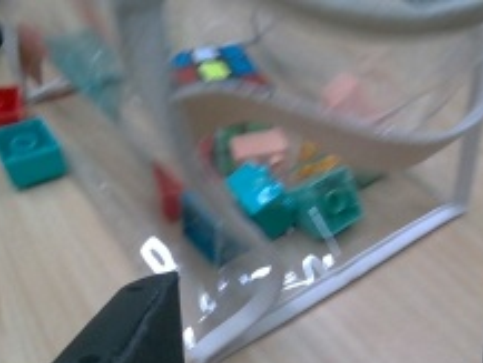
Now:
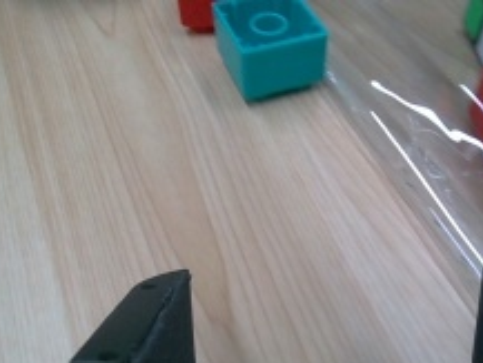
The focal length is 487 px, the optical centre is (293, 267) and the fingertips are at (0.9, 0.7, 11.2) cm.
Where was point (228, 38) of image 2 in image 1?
out of view
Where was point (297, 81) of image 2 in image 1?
[45, 174]
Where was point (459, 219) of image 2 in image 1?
[143, 243]
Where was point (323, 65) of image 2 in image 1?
[63, 163]
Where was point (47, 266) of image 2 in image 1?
out of view
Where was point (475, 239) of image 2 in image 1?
[151, 253]
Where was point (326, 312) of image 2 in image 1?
[58, 304]
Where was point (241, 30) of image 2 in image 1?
[5, 147]
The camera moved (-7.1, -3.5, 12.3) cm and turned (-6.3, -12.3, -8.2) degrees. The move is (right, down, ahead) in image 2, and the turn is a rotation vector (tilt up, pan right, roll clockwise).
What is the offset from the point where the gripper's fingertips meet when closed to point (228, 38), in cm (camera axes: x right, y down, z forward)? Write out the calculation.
Same point in image 1: out of view, so can't triangulate
Depth ≈ 16.7 cm
Right of the camera = (x − centre x) × depth / focal length = (228 − 293) × 16.7 / 487 = -2.2 cm
Down from the camera = (y − centre y) × depth / focal length = (38 − 267) × 16.7 / 487 = -7.9 cm
From the fingertips = (right, down, depth) − fingertips = (-2.2, -7.9, 16.7) − (0.9, 0.7, 11.2) = (-3.1, -8.6, 5.5) cm
Is that point where the fingertips would close? no
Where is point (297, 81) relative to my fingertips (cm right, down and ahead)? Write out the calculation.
Same point in image 1: (45, 174)
Lens distortion: small
Corrected for the turn = (45, 174) rotated by (6.3, 12.3, 8.2) degrees = (178, 101)
Parallax in x = 178 − 297 = -119 px
Pixels from centre = 178 − 293 = -115 px
Depth = (focal length × move right − pixels from centre × move ahead) / parallax = (487 × (-7.1) − (-115) × 12.3) / (-119) = (-3457.7 − (-1414.5)) / (-119) = -2043.2 / (-119) = 17.2 cm
Right of the camera = (x − centre x) × depth / focal length = (297 − 293) × 17.2 / 487 = 0.1 cm
Down from the camera = (y − centre y) × depth / focal length = (81 − 267) × 17.2 / 487 = -6.6 cm
From the fingertips = (right, down, depth) − fingertips = (0.1, -6.6, 17.2) − (0.9, 0.7, 11.2) = (-0.8, -7.3, 6.0) cm
Is that point where the fingertips would close? no
